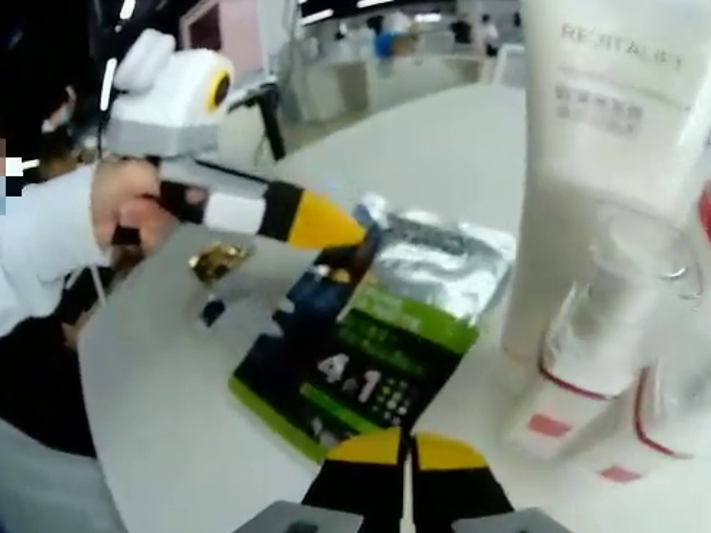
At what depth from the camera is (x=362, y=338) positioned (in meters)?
0.150

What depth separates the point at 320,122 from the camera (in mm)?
3207

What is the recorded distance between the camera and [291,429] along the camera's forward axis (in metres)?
0.134

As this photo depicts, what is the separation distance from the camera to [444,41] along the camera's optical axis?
7.842 feet

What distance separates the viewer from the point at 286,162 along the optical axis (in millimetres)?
462

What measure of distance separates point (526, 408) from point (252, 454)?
5.66 inches

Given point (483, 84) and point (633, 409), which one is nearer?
point (633, 409)

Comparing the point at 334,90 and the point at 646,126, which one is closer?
the point at 646,126

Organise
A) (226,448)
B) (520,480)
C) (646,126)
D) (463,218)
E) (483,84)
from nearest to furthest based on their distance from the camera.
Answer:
(646,126), (520,480), (226,448), (463,218), (483,84)

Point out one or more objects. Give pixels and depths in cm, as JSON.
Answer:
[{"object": "tall white upright tube", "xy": [609, 146], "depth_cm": 5.1}, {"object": "flat silver-green sachet", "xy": [392, 334], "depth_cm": 14.7}]

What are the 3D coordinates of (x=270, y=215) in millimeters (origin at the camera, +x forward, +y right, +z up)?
(159, -46, 27)

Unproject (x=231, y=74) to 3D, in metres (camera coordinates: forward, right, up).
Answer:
(0.160, -0.086, 0.124)

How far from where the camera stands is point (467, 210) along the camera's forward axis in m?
0.267

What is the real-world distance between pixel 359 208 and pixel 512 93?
30.99 inches

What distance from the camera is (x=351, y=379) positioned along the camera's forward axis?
5.47 inches

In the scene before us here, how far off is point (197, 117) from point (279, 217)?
0.083 m

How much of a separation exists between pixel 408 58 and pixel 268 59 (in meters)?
2.219

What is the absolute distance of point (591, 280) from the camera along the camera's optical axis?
5.4 cm
